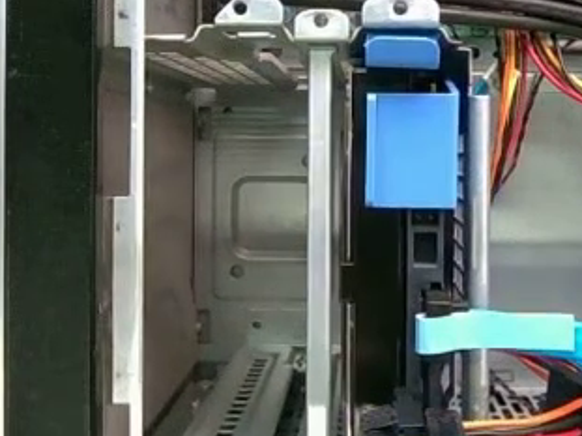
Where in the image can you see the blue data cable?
[573, 345]

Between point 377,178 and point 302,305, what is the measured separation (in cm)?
16.8

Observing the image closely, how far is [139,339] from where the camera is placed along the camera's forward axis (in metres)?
0.166

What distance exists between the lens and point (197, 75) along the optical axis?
265 mm

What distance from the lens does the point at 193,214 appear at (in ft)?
1.062

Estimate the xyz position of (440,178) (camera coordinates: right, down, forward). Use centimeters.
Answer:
(3.4, -0.9, 16.4)

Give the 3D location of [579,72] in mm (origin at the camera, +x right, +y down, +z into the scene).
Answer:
(125, -63, 307)

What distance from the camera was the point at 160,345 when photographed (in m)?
0.259

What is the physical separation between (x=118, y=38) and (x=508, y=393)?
0.732 ft

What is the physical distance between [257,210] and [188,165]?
0.117ft

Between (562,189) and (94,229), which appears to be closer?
(94,229)

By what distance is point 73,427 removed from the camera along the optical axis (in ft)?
0.529

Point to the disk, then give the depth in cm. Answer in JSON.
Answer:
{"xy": [405, 253], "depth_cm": 17.2}

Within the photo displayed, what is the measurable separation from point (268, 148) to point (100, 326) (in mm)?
172

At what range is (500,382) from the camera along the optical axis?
314 millimetres

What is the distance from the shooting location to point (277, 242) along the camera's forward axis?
325 millimetres

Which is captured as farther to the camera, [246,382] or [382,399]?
[246,382]

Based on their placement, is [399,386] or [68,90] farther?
[399,386]

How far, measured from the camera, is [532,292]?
1.047 feet
